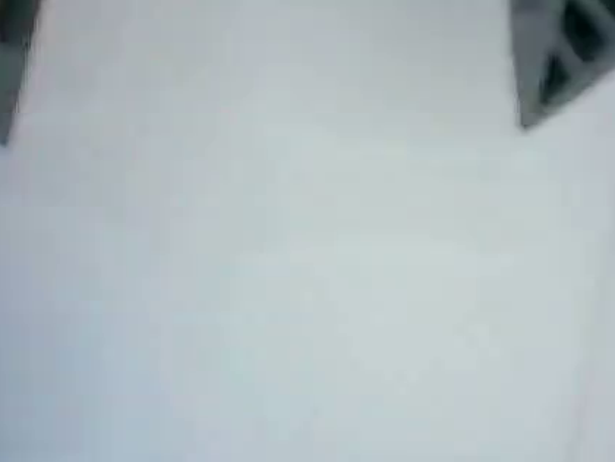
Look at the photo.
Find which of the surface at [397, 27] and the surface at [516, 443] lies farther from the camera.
surface at [397, 27]
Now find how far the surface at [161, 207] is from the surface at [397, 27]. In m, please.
0.125
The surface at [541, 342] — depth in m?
0.217
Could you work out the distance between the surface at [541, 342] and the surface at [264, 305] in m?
0.089
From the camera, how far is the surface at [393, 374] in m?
0.209
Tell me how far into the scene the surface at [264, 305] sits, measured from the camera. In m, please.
0.216
